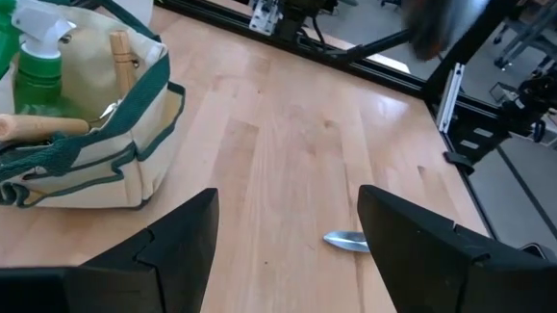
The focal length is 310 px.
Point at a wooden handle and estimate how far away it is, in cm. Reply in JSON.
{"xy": [10, 126], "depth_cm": 17.5}
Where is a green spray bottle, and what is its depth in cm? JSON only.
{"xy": [27, 20], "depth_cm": 21.9}
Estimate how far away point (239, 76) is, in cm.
55.8
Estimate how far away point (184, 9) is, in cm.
66.2
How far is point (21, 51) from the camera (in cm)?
24.5
